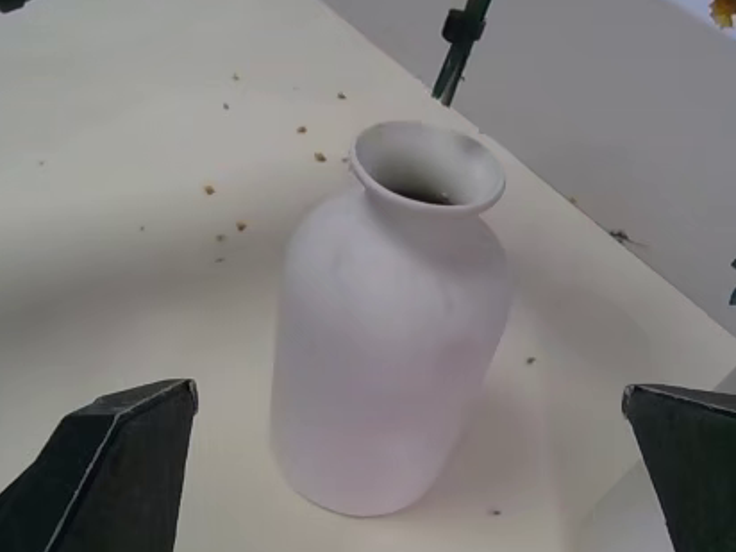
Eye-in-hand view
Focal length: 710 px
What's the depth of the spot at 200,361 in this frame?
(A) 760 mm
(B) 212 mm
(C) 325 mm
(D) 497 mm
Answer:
C
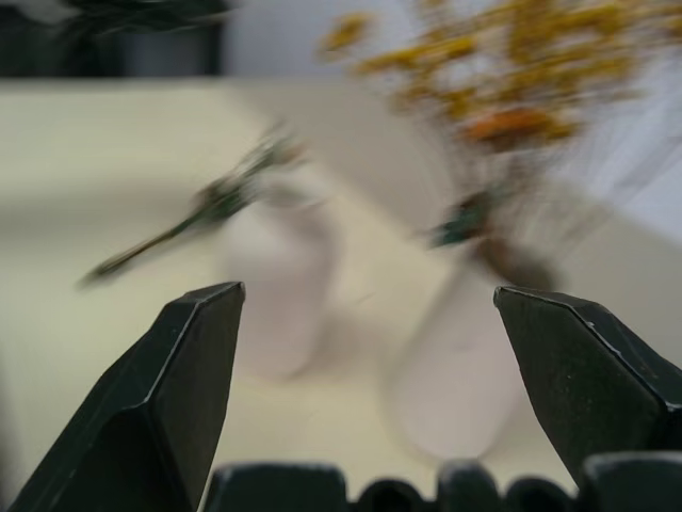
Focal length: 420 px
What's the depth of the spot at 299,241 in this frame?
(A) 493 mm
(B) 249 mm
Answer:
B
